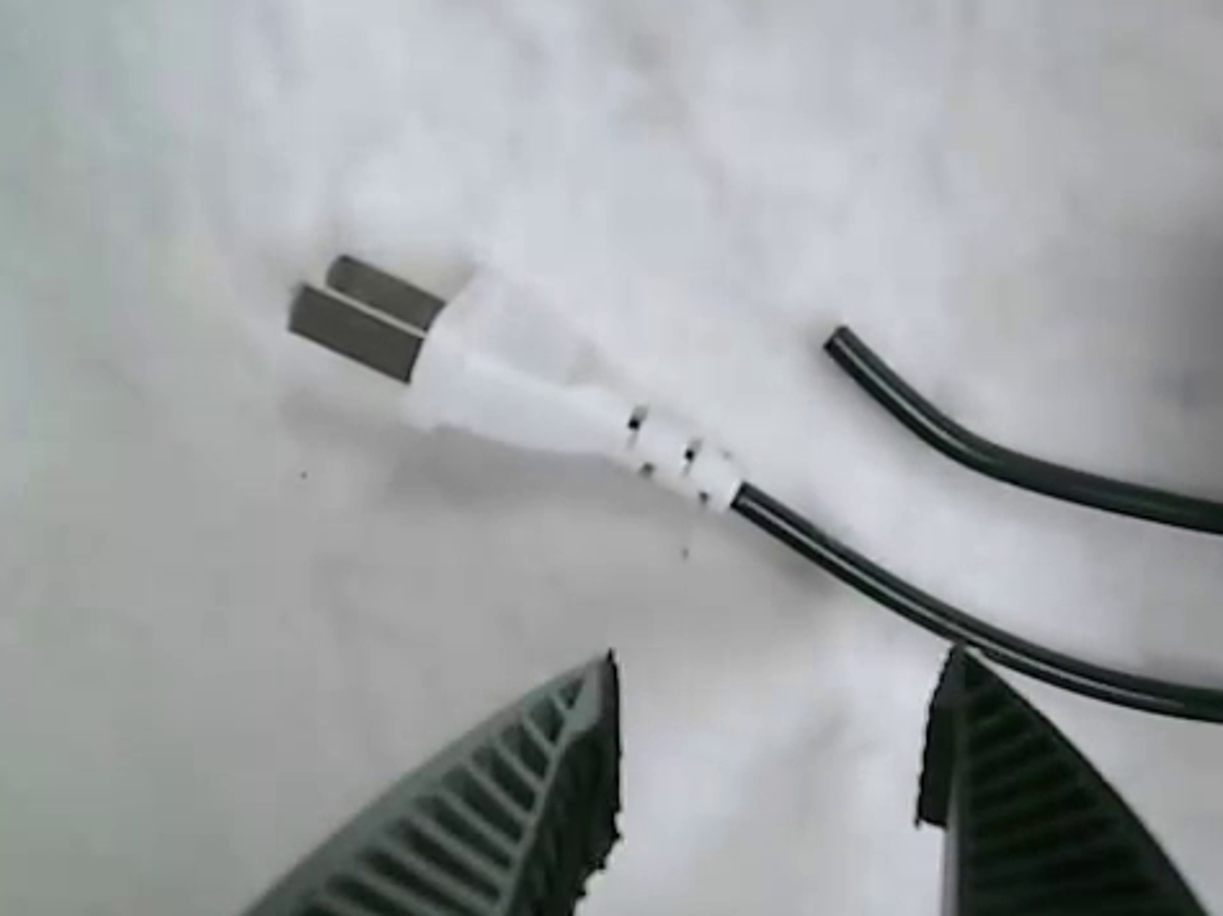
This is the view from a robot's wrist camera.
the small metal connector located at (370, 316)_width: 1.5 centimetres
